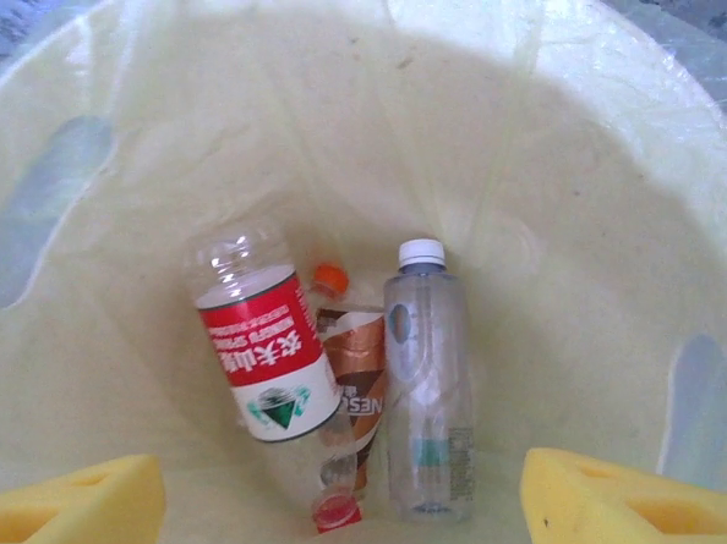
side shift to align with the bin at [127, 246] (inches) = 4.5 left
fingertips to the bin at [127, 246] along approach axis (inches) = 7.1
